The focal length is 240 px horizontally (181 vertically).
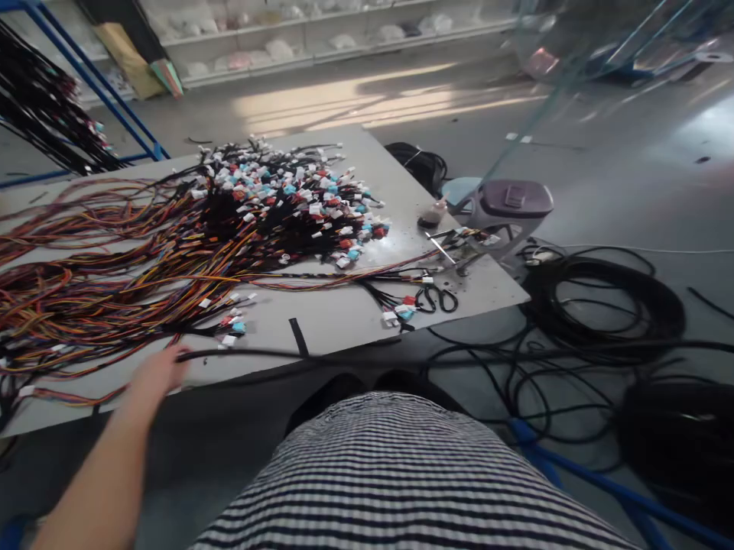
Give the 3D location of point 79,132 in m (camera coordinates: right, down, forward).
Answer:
(-1.515, -1.010, 0.999)

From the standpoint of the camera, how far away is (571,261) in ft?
5.561

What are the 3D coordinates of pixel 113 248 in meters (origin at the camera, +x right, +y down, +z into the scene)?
(-0.814, -0.115, 0.627)

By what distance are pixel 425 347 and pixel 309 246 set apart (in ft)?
3.359

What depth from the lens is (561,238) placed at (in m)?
1.864

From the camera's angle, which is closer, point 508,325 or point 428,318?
point 428,318

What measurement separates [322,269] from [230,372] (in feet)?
1.418

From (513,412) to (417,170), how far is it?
1890 mm

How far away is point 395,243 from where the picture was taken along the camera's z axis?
31.04 inches

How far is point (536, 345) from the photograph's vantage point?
1483 millimetres

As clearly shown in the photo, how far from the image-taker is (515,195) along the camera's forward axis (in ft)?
4.292

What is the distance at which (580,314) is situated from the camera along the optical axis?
1.594 m

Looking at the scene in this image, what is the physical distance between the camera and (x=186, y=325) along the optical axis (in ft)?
1.843

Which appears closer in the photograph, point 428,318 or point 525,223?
point 428,318

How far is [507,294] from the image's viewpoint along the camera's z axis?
2.382 feet

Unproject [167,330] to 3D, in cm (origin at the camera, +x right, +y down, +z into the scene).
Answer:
(-52.8, 19.7, 54.4)

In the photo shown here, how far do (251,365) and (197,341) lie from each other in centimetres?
16.7

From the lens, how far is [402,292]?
0.687 meters

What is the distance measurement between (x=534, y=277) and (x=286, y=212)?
1577 mm

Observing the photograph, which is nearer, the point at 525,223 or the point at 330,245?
the point at 330,245

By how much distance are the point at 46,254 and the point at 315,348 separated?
0.936 metres
